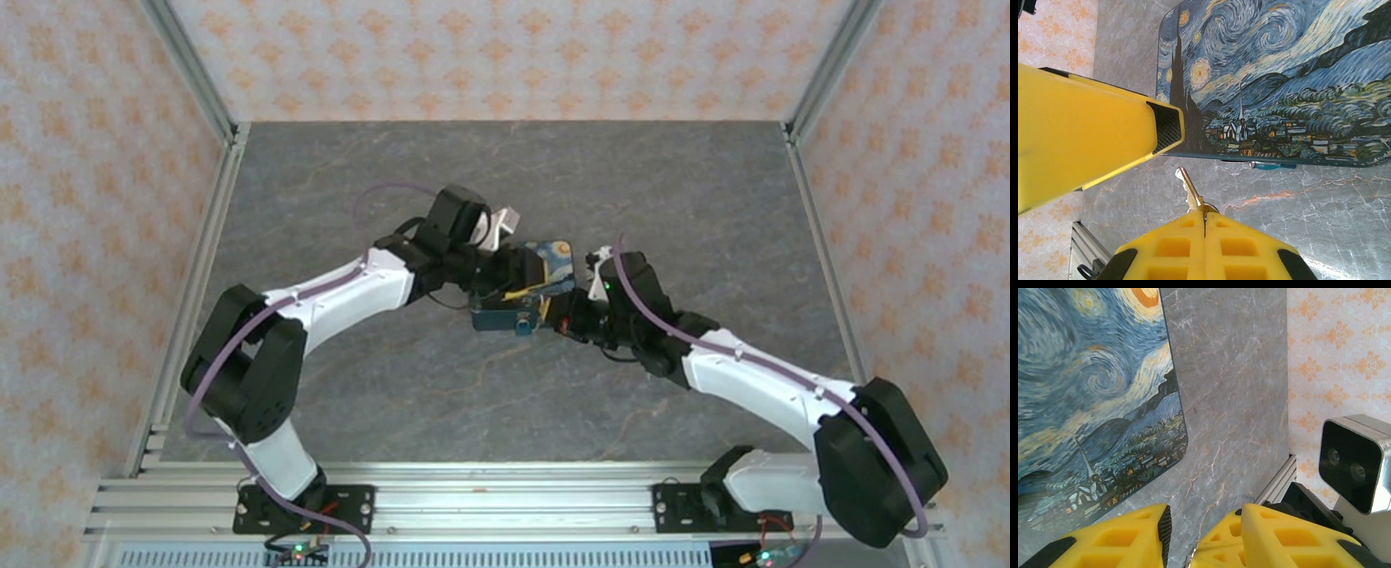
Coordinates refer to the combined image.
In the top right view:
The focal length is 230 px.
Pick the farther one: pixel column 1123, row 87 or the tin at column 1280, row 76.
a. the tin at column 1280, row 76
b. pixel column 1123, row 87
b. pixel column 1123, row 87

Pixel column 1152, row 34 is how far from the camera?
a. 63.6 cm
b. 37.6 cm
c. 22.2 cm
b. 37.6 cm

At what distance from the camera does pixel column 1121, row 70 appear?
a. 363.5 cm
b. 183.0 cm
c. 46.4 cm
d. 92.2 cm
c. 46.4 cm

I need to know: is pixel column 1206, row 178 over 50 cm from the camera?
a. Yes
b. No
b. No

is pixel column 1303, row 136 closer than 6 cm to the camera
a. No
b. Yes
a. No

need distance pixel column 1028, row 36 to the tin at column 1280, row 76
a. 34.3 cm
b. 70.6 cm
b. 70.6 cm

